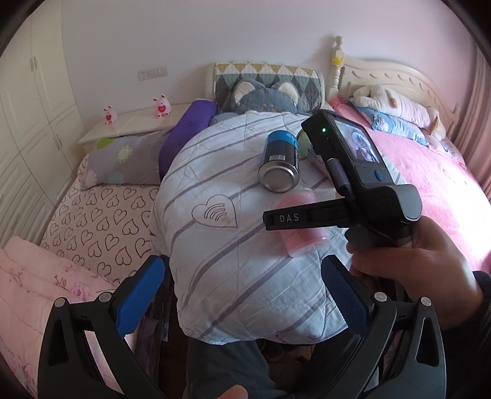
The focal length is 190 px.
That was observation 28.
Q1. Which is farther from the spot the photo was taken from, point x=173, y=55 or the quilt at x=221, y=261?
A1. point x=173, y=55

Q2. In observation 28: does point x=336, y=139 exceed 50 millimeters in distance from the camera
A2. yes

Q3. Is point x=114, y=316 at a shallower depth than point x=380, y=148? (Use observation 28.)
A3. yes

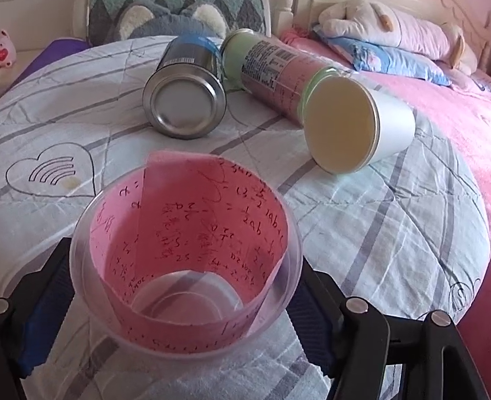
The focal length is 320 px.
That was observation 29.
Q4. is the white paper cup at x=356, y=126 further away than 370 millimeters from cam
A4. no

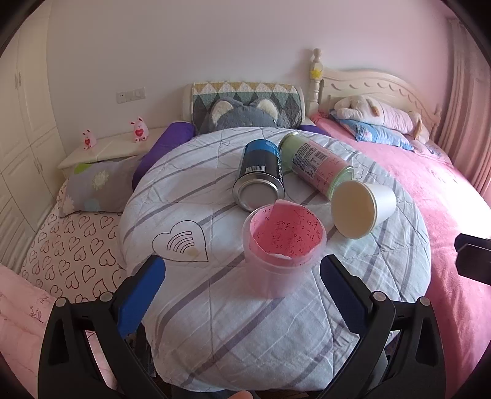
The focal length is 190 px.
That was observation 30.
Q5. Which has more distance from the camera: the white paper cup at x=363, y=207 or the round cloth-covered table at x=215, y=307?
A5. white paper cup

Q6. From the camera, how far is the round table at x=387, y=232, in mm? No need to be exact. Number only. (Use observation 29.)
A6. 201

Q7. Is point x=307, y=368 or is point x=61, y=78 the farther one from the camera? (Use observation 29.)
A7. point x=61, y=78

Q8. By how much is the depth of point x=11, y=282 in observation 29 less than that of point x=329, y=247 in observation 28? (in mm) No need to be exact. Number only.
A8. 112

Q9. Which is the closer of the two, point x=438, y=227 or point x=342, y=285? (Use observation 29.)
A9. point x=342, y=285

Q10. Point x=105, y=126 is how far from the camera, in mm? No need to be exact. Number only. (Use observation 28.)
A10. 1157

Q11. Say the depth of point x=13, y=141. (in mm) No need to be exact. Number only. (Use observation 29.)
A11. 198

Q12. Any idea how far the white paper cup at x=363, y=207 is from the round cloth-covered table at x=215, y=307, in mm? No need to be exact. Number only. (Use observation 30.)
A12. 193

